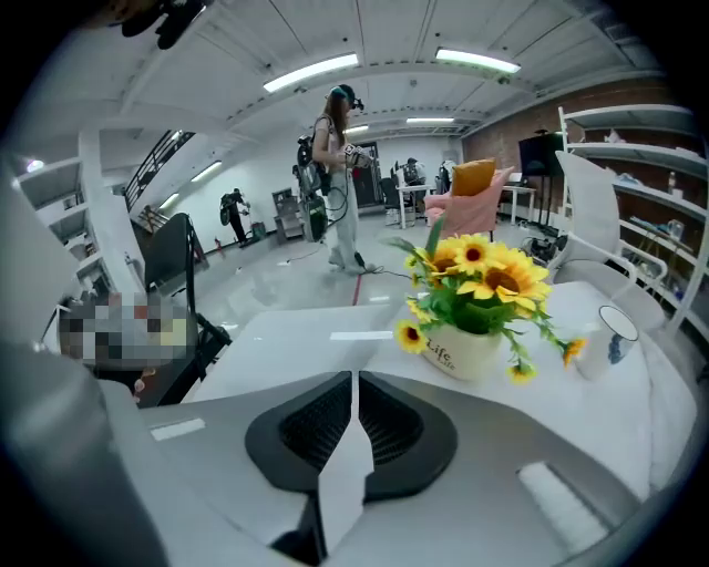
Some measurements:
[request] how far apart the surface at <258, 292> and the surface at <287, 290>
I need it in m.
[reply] 0.388
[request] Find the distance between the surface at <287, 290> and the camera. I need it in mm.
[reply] 1582
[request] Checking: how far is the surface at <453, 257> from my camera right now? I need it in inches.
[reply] 6.4
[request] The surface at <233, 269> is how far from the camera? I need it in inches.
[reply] 105.2
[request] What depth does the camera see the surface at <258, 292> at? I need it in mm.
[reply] 1667
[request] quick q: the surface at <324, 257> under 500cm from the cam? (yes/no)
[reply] yes
